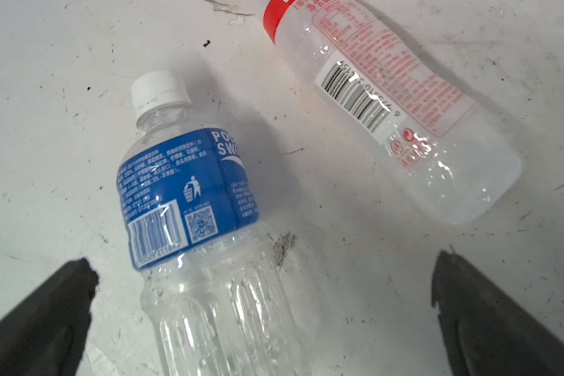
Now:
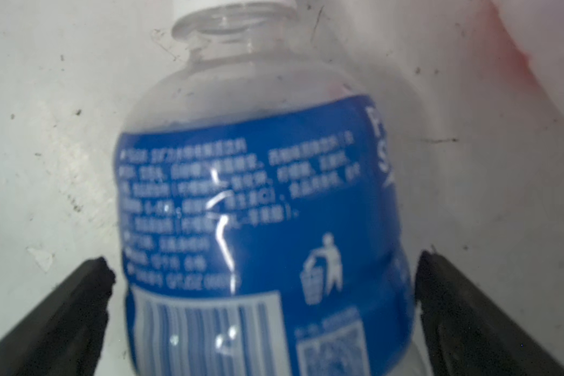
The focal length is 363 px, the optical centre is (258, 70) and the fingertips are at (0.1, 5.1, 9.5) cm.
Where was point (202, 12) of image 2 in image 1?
[145, 113]
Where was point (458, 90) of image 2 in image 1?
[298, 122]
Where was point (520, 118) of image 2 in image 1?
[334, 128]
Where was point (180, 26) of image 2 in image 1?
[139, 121]
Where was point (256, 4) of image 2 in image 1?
[166, 103]
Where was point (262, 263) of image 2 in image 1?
[168, 190]
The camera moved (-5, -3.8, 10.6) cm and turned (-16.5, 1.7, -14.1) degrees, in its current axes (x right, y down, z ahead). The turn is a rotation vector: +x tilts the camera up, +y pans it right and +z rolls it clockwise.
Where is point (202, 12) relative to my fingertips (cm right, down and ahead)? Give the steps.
Match in image 1: (145, 113)
Lens distortion: small
Corrected for the turn = (145, 113) rotated by (16.5, -1.7, 14.1) degrees = (137, -23)
Disparity in x = 137 - 202 = -65 px
Pixels from centre = 137 - 258 = -121 px
Depth = (focal length * move right - pixels from centre * move ahead) / disparity = (363 * (-5) - (-121) * 10.6) / (-65) = (-1815 - (-1282.6)) / (-65) = -532.4 / (-65) = 8.2 cm
Right of the camera = (x - centre x) * depth / focal length = (202 - 258) * 8.2 / 363 = -1.3 cm
Down from the camera = (y - centre y) * depth / focal length = (12 - 70) * 8.2 / 363 = -1.3 cm
From the fingertips = (right, down, depth) - fingertips = (-1.3, -1.3, 8.2) - (0.1, 5.1, 9.5) = (-1.4, -6.4, -1.3) cm
Between the fingers? no
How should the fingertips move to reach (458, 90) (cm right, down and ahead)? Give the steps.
Match in image 1: (298, 122)
Lens distortion: small
Corrected for the turn = (298, 122) rotated by (16.5, -1.7, 14.1) degrees = (286, 25)
Disparity in x = 286 - 458 = -172 px
Pixels from centre = 286 - 258 = 28 px
Depth = (focal length * move right - pixels from centre * move ahead) / disparity = (363 * (-5) - 28 * 10.6) / (-172) = (-1815 - 296.8) / (-172) = -2111.8 / (-172) = 12.3 cm
Right of the camera = (x - centre x) * depth / focal length = (458 - 258) * 12.3 / 363 = 6.8 cm
Down from the camera = (y - centre y) * depth / focal length = (90 - 70) * 12.3 / 363 = 0.7 cm
From the fingertips = (right, down, depth) - fingertips = (6.8, 0.7, 12.3) - (0.1, 5.1, 9.5) = (6.7, -4.4, 2.8) cm
Between the fingers? no
